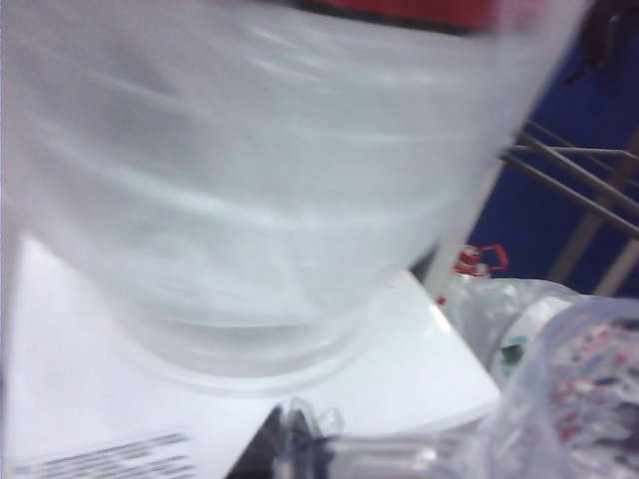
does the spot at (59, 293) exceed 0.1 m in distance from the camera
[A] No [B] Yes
B
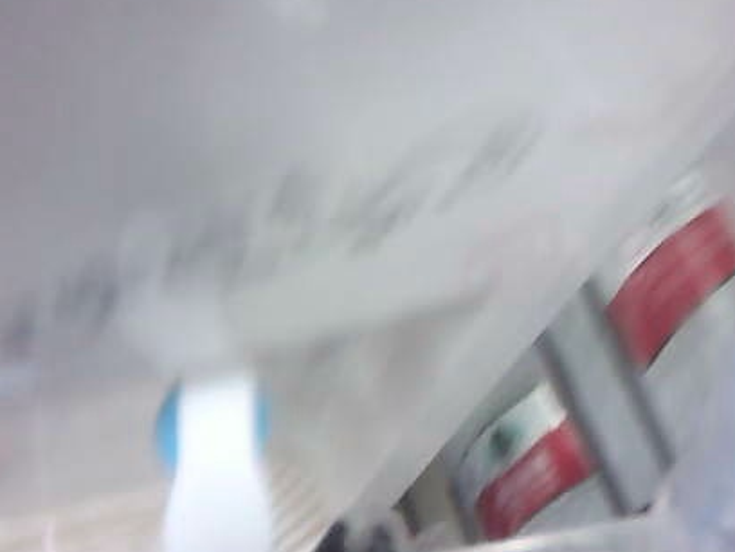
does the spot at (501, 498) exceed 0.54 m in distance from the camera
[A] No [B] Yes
B
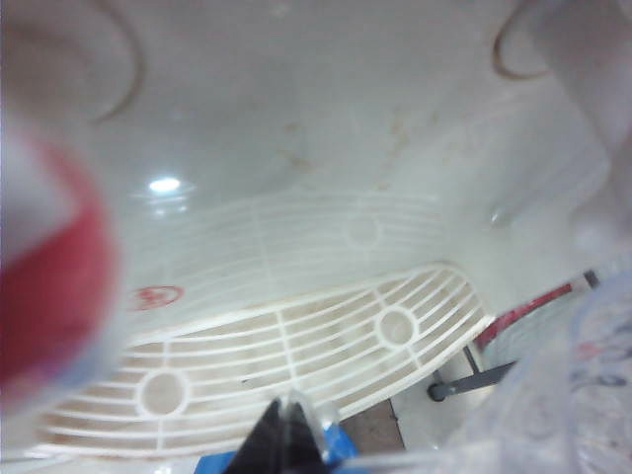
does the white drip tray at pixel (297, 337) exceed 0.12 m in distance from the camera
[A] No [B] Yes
B
